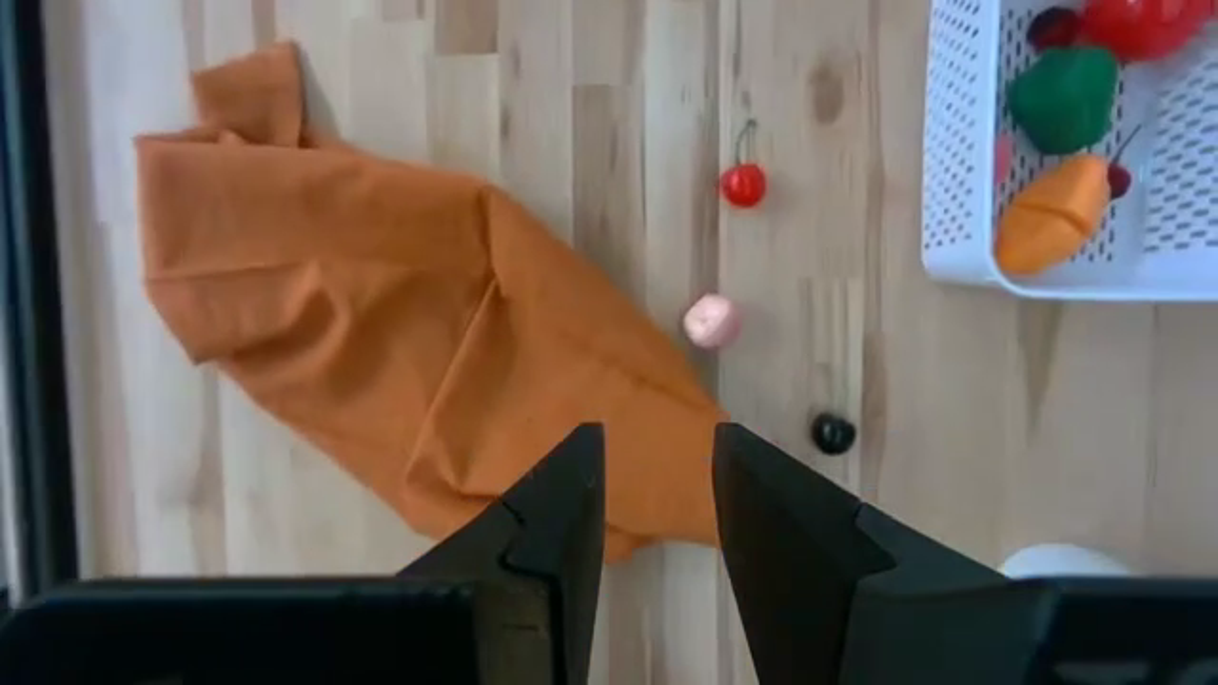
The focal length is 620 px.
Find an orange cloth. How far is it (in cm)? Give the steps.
Position in the image: (356, 276)
Edges: (162, 135), (698, 541)
Span in the image = √((698 − 162)² + (541 − 135)²) = 672 px
Physical span ≈ 37.0 cm
Distance = focal length × physical span ÷ span in the image = 620 × 37.0 ÷ 672 = 34.1 cm
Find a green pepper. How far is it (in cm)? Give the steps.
Position in the image: (1062, 94)
Edges: (1062, 48), (1062, 153)
Span in the image = 153 − 48 = 105 px
Physical span ≈ 5.4 cm
Distance = focal length × physical span ÷ span in the image = 620 × 5.4 ÷ 105 = 31.9 cm
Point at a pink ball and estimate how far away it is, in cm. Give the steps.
Position in the image: (712, 316)
Edges: (684, 321), (741, 321)
Span in the image = 741 − 684 = 57 px
Physical span ≈ 3.3 cm
Distance = focal length × physical span ÷ span in the image = 620 × 3.3 ÷ 57 = 35.9 cm
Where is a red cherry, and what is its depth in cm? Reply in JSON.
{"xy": [743, 183], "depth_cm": 35.1}
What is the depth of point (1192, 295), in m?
0.283
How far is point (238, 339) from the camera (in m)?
0.346
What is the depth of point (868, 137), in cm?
36.9
